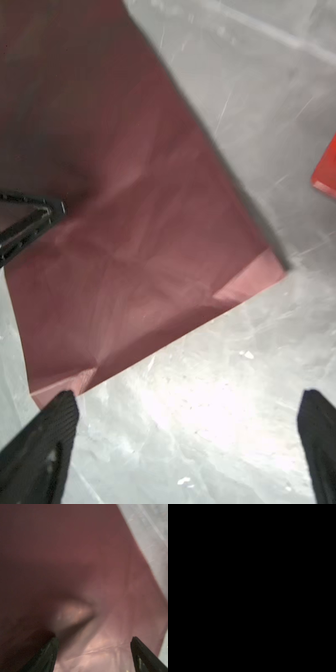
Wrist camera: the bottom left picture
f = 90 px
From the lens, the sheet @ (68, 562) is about 11.4 cm away.
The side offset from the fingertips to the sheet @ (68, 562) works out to 3.2 cm left.
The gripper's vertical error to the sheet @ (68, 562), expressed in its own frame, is 6.3 cm up.
